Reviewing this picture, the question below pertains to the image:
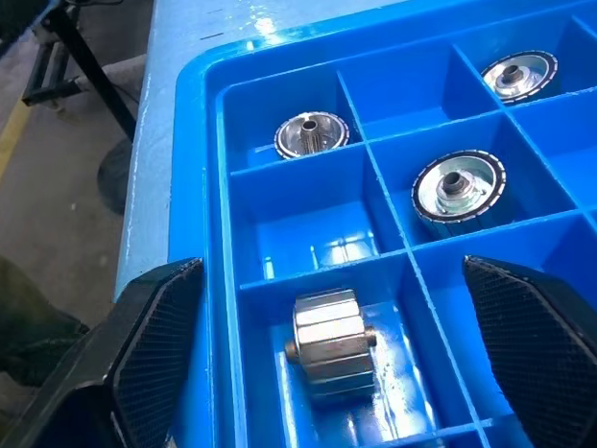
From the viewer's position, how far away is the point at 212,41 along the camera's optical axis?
0.28 metres

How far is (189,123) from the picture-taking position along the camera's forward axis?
142mm

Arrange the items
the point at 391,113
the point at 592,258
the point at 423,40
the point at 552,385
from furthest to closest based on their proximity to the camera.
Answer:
the point at 391,113 > the point at 423,40 > the point at 592,258 > the point at 552,385

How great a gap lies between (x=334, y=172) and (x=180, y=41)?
0.667 ft

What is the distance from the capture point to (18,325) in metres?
0.57

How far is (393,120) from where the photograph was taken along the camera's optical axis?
18.8cm

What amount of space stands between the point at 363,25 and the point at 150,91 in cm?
15.4

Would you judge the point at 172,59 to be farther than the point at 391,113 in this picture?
Yes

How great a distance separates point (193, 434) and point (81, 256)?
1002 millimetres

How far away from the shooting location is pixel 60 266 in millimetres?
931

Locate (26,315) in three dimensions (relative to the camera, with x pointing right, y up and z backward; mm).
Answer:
(-425, -142, -580)

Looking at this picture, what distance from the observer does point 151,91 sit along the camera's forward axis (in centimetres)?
24.8

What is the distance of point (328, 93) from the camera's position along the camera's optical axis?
0.17 meters

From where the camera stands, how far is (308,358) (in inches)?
4.18

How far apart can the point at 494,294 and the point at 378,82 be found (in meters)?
0.12

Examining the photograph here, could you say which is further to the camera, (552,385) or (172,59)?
(172,59)

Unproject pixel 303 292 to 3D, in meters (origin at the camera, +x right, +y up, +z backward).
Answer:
(0.002, -0.021, -0.121)
